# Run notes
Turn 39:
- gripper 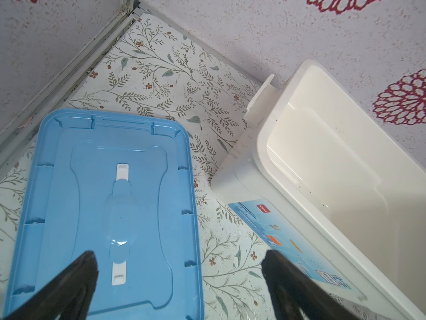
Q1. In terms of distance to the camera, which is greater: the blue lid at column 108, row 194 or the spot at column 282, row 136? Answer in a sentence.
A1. Out of the blue lid at column 108, row 194 and the spot at column 282, row 136, the one further from the camera is the spot at column 282, row 136.

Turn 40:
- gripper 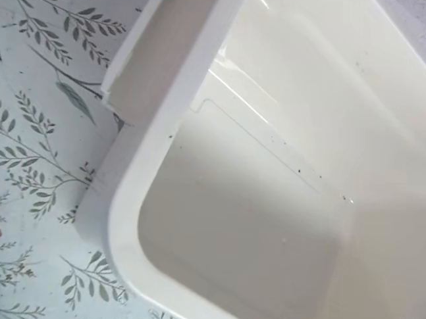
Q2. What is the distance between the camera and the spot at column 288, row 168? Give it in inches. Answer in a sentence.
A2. The spot at column 288, row 168 appears at a camera distance of 18.1 inches.

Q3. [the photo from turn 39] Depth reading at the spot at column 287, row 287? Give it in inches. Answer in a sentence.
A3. The spot at column 287, row 287 appears at a camera distance of 3.2 inches.

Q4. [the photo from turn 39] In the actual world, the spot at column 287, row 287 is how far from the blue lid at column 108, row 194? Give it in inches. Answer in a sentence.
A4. The spot at column 287, row 287 and the blue lid at column 108, row 194 are 10.3 inches apart.

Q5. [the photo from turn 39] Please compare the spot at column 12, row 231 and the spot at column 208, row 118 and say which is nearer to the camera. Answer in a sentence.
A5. For the spot at column 12, row 231 versus the spot at column 208, row 118, closer to the camera is the spot at column 12, row 231.

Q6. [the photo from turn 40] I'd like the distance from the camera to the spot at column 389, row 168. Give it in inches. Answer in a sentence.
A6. The distance from the camera to the spot at column 389, row 168 is 17.1 inches.

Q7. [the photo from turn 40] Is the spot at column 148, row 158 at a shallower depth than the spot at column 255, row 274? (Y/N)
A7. Y.

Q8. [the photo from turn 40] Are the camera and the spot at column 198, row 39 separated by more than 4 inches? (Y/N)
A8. Y.

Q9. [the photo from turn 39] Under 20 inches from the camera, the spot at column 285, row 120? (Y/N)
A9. Y.

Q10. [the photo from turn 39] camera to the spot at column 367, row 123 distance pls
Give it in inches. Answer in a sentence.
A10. The spot at column 367, row 123 sits 13.6 inches from the camera.

